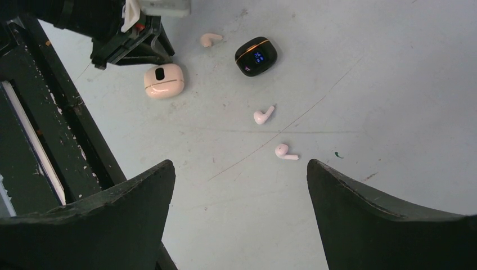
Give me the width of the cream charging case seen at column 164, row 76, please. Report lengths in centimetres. 5.3
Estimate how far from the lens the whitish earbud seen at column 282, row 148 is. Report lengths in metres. 0.307
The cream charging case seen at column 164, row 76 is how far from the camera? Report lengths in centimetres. 32.4
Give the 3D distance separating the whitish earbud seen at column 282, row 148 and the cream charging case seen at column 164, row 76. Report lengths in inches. 7.2
